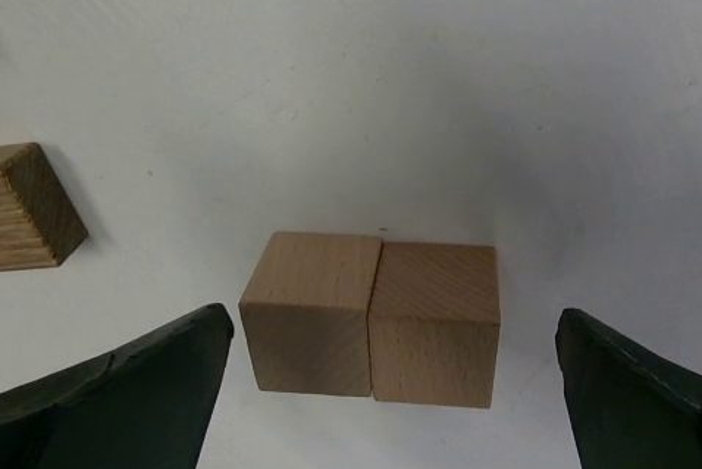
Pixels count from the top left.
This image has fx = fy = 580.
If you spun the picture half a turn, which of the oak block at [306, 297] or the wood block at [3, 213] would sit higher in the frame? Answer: the oak block
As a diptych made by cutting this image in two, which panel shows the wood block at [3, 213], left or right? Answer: left
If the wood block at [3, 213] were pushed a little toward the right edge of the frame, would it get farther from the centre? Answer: no
